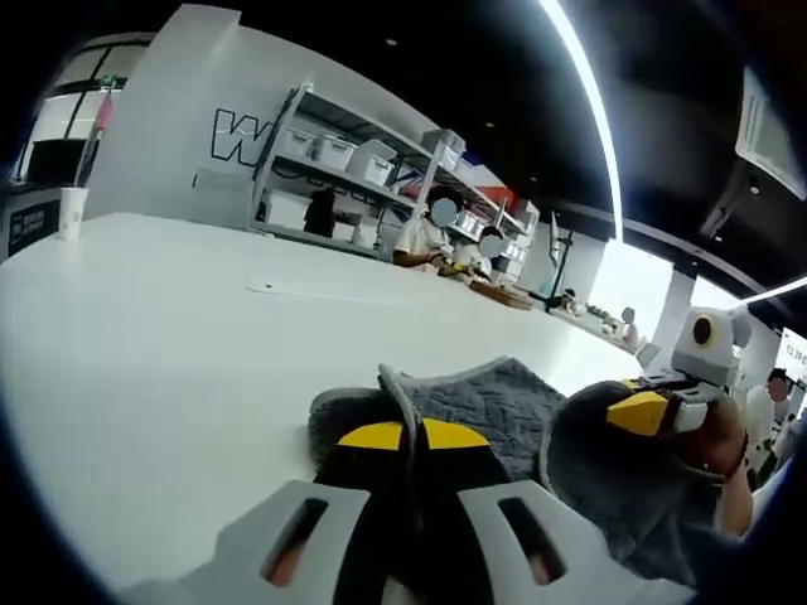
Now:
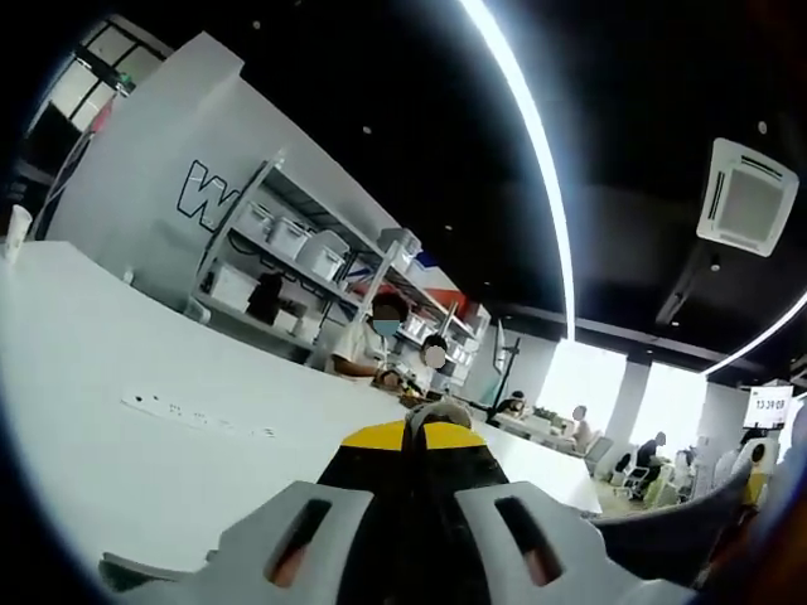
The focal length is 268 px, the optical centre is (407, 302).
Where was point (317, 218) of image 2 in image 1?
[358, 131]
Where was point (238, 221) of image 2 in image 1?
[282, 147]
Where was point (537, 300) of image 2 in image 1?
[585, 198]
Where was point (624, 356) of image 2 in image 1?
[670, 263]
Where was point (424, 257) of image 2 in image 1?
[469, 156]
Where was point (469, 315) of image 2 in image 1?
[519, 211]
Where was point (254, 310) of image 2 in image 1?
[311, 227]
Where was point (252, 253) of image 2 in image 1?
[298, 176]
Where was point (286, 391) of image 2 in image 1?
[378, 275]
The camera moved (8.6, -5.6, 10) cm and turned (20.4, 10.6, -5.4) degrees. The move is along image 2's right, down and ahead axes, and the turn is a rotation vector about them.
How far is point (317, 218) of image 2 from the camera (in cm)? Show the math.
Same point in image 1: (358, 131)
Lens distortion: too large to triangulate
Depth by eye ≈ 243.9 cm
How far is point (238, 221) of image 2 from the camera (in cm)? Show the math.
Same point in image 1: (282, 147)
Lens distortion: too large to triangulate
Depth by eye ≈ 171.2 cm
